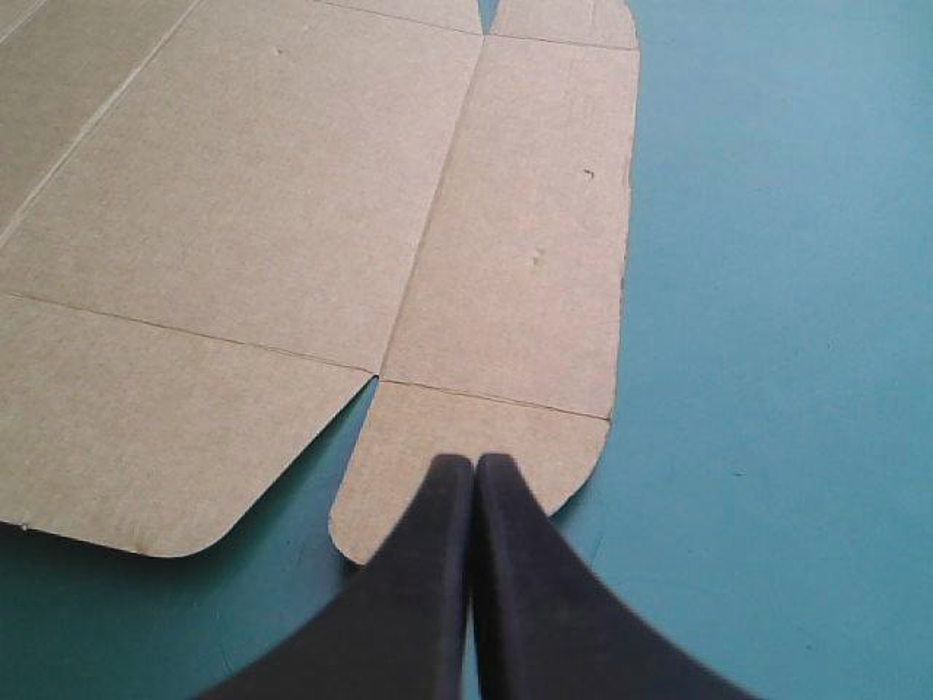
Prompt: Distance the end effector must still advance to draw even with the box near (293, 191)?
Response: 25.7 centimetres

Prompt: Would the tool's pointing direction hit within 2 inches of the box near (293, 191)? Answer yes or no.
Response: no

